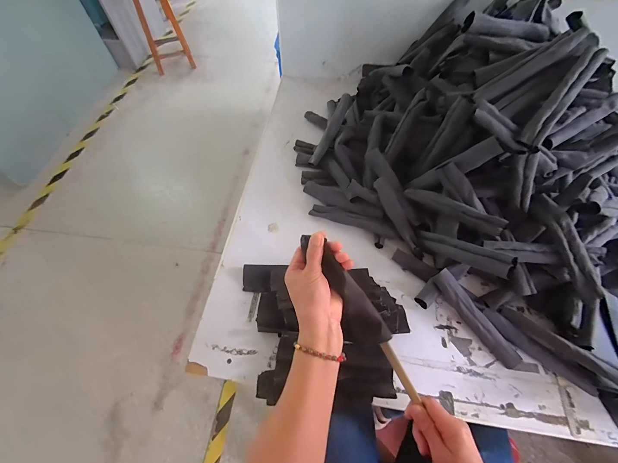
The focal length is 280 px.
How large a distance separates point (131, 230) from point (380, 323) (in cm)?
157.6

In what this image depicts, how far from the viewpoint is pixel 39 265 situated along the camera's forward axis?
1.468 m

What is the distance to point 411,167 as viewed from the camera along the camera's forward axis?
0.624m

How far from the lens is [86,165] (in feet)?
5.669

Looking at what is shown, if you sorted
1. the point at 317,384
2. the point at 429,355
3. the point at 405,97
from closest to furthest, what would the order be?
1. the point at 317,384
2. the point at 429,355
3. the point at 405,97

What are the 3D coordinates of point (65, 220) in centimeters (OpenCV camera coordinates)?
(-135.0, -5.9, 157.1)

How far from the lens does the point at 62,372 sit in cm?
122.3

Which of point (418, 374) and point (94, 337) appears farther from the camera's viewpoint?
point (94, 337)

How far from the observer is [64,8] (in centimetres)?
186.7

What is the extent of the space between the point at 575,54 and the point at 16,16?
2.598m

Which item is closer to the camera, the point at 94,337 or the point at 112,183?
the point at 94,337

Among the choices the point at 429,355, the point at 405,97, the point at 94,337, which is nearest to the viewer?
the point at 429,355

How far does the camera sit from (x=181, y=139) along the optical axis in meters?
1.770

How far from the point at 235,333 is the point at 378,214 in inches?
14.34

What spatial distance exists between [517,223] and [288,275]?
0.454 metres

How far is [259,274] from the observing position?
557 mm

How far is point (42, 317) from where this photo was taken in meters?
1.311

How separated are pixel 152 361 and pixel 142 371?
52 millimetres

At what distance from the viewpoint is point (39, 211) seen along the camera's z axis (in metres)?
1.639

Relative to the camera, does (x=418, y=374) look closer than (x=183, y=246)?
Yes

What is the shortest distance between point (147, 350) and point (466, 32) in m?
1.496

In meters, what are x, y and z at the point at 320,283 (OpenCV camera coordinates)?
(0.015, 0.068, 0.375)

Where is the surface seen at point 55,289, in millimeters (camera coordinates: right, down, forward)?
(-1250, 288, 1398)
